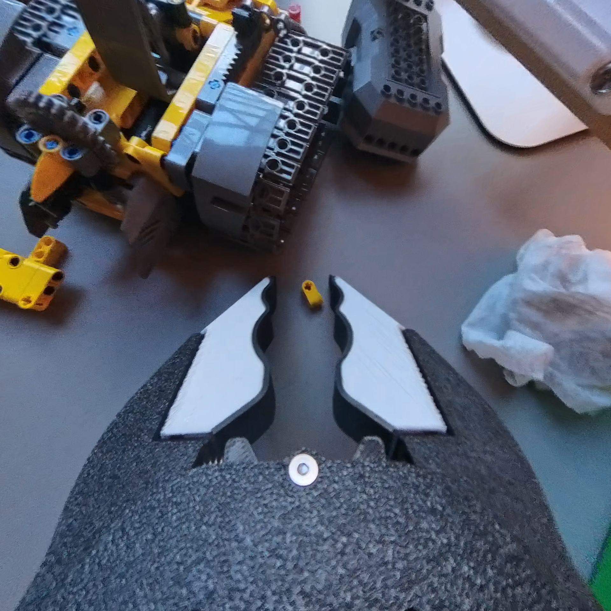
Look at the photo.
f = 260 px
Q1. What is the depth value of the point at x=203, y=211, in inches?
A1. Its depth is about 4.5 inches.

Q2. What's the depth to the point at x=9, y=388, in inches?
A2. Close to 5.2 inches.

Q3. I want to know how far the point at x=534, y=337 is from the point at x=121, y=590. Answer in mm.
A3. 179 millimetres

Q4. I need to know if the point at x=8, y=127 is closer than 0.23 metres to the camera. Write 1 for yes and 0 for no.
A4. 1

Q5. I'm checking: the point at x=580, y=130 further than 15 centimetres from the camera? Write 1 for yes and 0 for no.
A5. 1

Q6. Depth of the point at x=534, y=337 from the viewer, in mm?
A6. Its depth is about 135 millimetres.

